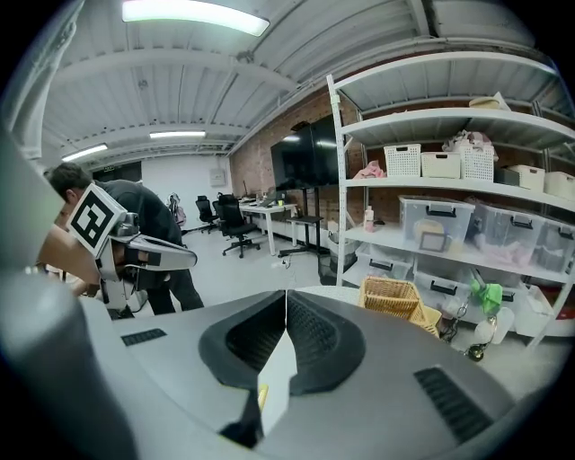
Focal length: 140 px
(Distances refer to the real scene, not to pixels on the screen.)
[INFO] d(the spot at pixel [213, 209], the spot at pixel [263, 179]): 9.1 feet
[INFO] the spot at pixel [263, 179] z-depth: 10.5 feet
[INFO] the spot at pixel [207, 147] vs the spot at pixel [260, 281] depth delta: 8.3 feet
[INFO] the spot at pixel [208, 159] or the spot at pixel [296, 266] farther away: the spot at pixel [208, 159]
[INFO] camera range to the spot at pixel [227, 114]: 8.3 feet
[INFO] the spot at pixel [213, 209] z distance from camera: 15.7 feet
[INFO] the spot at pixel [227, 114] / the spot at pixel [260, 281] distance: 11.8 feet
